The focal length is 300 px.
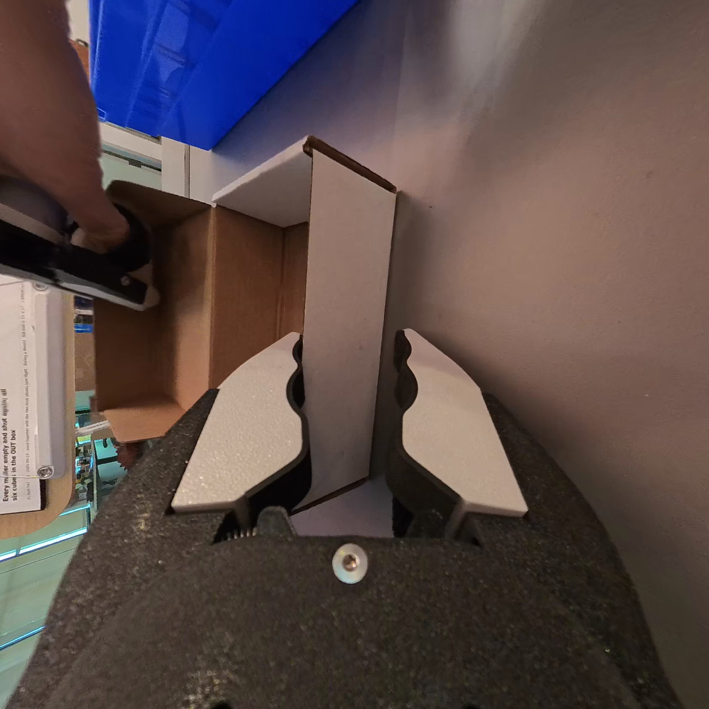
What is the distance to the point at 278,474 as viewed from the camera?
0.067 m

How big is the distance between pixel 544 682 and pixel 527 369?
0.284 ft

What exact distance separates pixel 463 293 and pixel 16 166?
0.201 m

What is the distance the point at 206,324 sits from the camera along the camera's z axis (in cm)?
19.5

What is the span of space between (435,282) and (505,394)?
0.184ft

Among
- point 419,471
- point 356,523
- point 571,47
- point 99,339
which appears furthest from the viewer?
point 99,339

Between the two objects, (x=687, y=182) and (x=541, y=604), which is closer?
(x=541, y=604)

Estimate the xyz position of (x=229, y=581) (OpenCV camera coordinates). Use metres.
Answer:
(-0.020, 0.036, 0.047)

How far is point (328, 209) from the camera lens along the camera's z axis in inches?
4.69

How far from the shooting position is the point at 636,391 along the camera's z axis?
8.6 cm

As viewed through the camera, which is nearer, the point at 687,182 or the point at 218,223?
the point at 687,182

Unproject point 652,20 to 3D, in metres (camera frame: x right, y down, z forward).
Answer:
(0.083, -0.093, 0.083)

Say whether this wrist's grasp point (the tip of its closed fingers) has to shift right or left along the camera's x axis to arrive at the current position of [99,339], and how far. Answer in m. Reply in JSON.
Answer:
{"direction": "left", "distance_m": 0.191}

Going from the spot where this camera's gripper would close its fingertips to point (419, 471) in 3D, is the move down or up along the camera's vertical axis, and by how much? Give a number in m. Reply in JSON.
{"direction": "down", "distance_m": 0.035}

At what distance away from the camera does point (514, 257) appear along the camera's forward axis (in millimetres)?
109

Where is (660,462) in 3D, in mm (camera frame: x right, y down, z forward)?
(85, 30, 83)

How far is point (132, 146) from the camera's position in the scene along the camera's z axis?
10.422 ft

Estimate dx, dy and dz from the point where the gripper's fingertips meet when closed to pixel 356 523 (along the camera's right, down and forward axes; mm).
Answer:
(3, 107, 29)

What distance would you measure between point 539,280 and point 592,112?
0.052 metres

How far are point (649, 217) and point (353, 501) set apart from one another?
0.176m

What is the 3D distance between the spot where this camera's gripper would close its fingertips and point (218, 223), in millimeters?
118

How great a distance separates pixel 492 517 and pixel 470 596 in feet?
0.061

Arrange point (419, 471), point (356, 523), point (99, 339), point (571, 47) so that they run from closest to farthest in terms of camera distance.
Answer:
1. point (419, 471)
2. point (571, 47)
3. point (356, 523)
4. point (99, 339)

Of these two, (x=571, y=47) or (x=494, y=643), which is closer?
(x=494, y=643)

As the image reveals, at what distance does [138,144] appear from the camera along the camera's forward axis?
3.223 meters

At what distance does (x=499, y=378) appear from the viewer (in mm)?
114

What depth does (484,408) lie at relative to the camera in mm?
86
